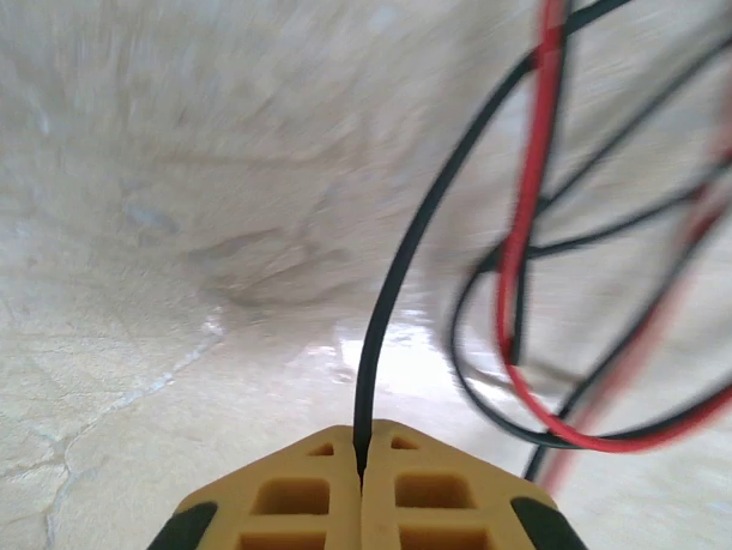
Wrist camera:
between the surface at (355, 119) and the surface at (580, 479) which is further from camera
The surface at (580, 479).
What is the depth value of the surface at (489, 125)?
Maybe 11.3 centimeters.
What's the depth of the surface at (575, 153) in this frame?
11.7 centimeters from the camera.
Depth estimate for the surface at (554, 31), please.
Depth: 10.6 centimeters.
